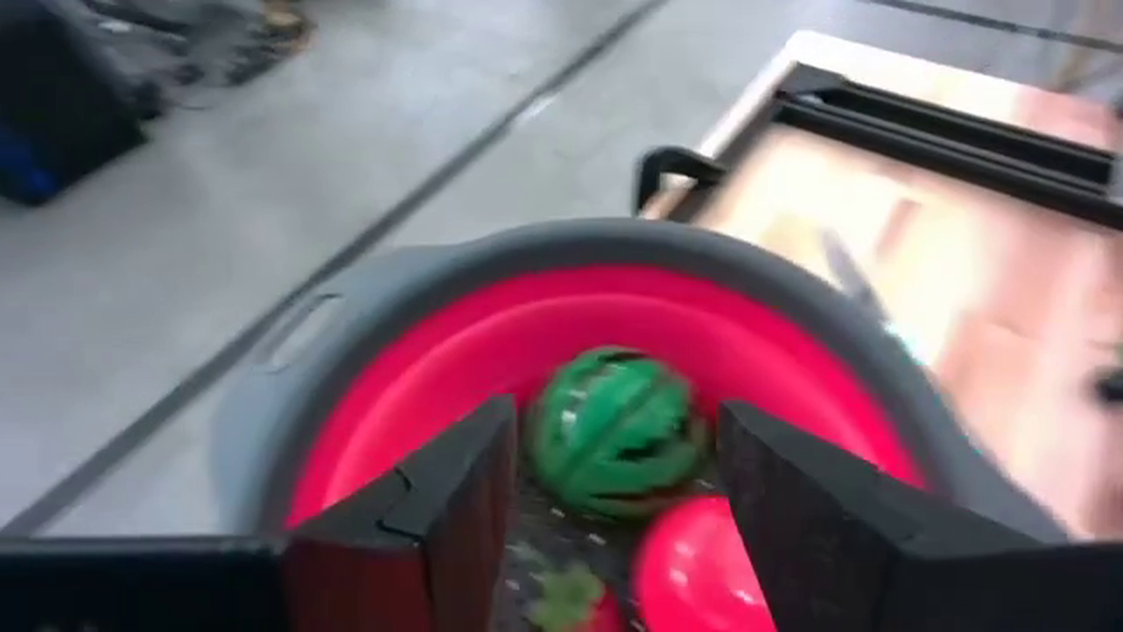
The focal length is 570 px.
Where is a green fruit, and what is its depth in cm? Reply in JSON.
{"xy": [613, 430], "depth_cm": 17.9}
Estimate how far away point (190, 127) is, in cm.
218.5
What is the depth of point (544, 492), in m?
0.204
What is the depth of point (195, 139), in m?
2.134
